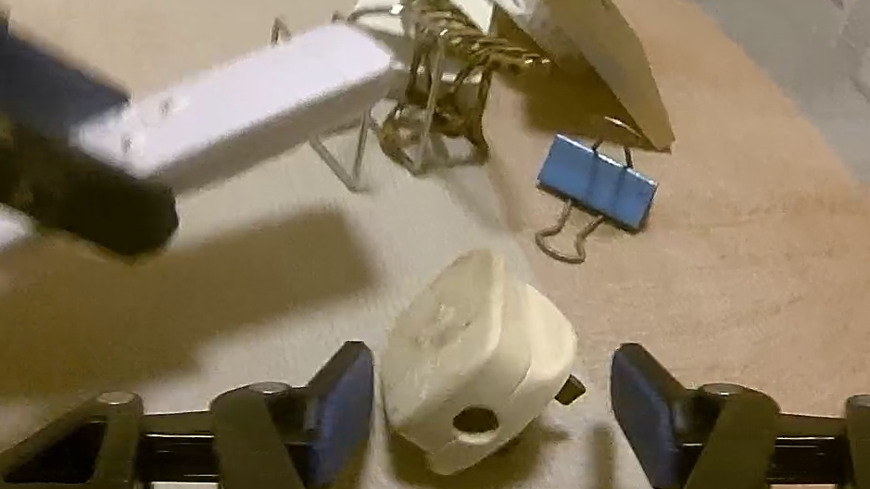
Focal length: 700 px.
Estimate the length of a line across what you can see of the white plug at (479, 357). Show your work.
Real size: about 4.1 cm
Endpoints: (398, 435), (544, 295)
Apparent size = sqrt((544 - 398)^2 + (435 - 295)^2) = 202 px
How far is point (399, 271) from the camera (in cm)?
20.4
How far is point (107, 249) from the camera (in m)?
0.119
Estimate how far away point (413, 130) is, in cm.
25.0
